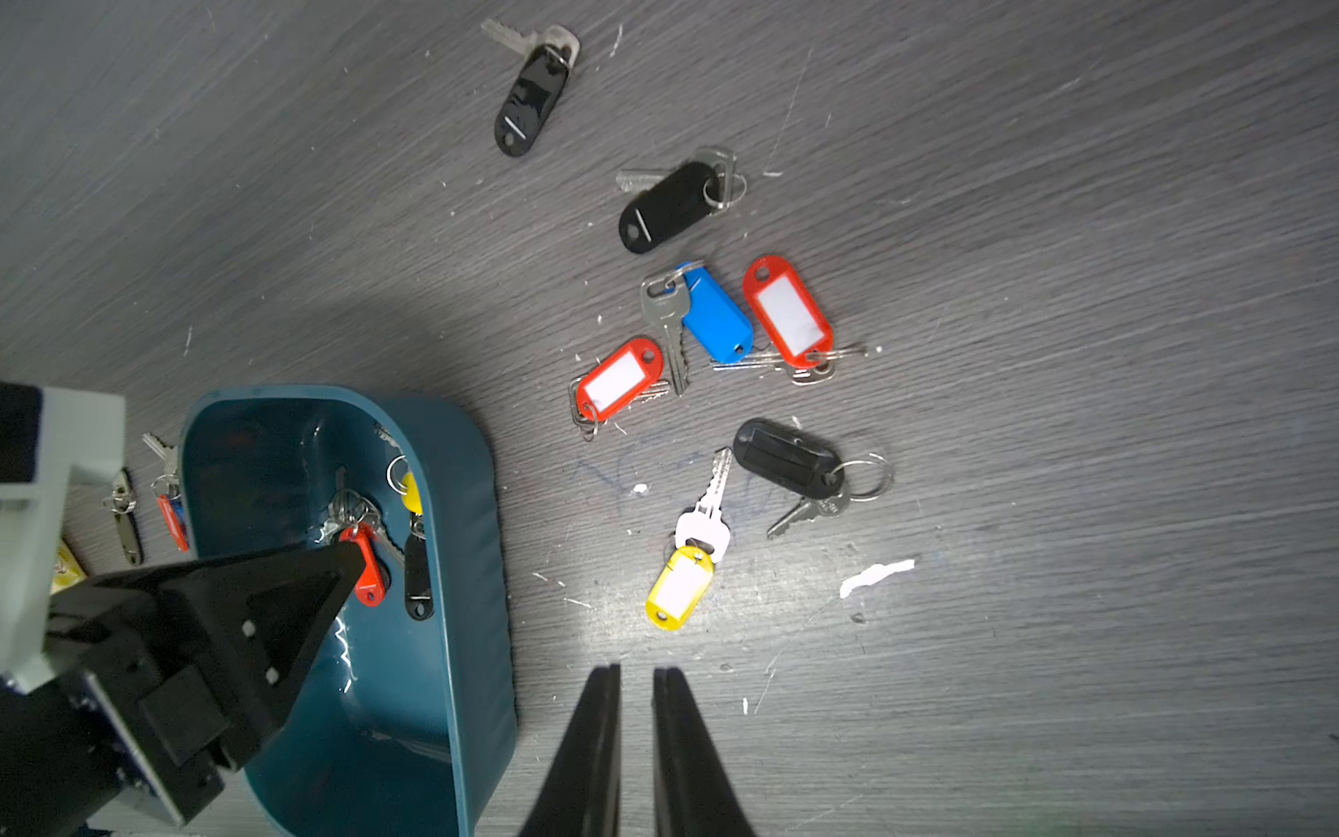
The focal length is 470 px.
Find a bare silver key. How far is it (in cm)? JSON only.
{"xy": [667, 303], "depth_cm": 21.7}
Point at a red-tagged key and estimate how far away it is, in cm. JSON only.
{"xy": [797, 326], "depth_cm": 19.8}
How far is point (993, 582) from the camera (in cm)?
19.4
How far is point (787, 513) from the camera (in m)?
0.22
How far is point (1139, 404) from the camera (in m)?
0.17
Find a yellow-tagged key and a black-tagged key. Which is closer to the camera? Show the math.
Yellow-tagged key: pixel (690, 570), depth ≈ 23.2 cm
Black-tagged key: pixel (788, 457), depth ≈ 20.8 cm
Compare the depths: 20.8 < 23.2
Answer: black-tagged key
